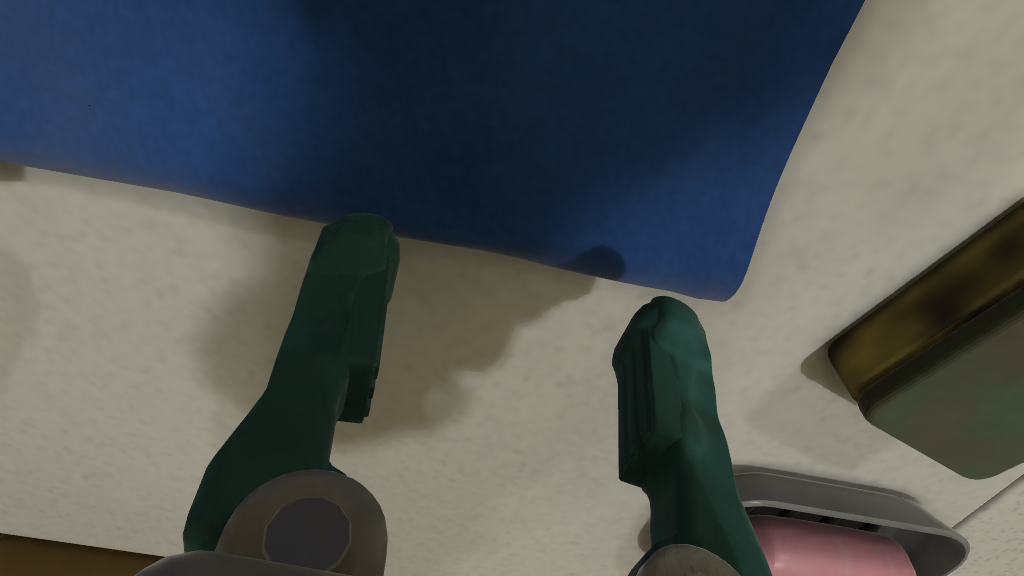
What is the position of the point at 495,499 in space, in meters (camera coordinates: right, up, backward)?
(-0.008, -0.105, -0.265)

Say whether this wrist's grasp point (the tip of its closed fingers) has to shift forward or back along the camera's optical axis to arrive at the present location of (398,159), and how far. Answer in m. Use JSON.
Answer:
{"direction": "forward", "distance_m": 0.024}

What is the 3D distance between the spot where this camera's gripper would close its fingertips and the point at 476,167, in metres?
0.046

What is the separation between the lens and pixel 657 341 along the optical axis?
111 mm

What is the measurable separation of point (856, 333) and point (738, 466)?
8.7cm

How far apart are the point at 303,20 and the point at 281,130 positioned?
0.029 meters

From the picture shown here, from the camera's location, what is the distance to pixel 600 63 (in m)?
0.133

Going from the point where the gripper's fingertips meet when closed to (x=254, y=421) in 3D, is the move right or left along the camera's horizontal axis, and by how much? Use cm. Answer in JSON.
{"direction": "left", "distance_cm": 3.5}

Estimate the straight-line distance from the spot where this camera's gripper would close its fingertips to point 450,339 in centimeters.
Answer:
8.5

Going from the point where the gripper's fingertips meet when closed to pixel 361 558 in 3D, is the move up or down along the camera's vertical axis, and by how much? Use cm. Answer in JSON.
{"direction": "down", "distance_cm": 2.8}

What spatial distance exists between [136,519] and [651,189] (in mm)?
322

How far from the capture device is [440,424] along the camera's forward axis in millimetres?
232

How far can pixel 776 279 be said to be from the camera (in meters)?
0.179

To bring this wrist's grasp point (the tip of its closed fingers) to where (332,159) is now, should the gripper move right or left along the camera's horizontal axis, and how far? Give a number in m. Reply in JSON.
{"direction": "left", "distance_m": 0.049}

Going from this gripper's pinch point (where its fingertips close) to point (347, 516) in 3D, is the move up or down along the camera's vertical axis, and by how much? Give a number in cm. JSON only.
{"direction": "down", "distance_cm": 2.5}

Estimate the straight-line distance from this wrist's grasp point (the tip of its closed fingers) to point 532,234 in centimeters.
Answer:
3.8

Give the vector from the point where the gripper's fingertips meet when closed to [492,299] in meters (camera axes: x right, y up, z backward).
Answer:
(-0.007, -0.002, -0.067)

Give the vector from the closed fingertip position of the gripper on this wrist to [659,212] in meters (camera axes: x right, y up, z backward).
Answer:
(0.042, 0.024, -0.032)

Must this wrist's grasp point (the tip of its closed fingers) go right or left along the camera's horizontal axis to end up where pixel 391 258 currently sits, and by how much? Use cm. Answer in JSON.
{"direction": "left", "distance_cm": 2.5}

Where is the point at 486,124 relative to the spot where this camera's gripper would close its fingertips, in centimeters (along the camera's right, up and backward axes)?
(-0.7, 4.6, -2.0)
